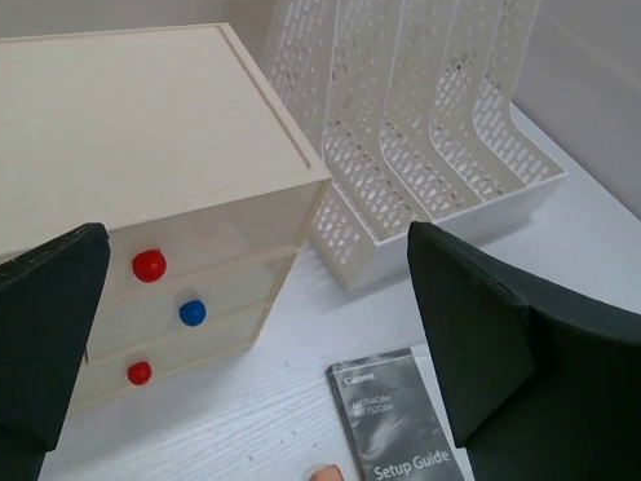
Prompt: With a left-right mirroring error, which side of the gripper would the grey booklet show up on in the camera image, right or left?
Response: Left

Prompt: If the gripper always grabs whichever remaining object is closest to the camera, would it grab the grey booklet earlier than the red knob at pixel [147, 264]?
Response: No

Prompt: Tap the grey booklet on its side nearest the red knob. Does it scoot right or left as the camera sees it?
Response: Right

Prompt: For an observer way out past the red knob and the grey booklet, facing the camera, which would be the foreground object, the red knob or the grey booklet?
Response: The grey booklet

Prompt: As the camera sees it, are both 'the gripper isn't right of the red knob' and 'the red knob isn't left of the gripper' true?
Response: No

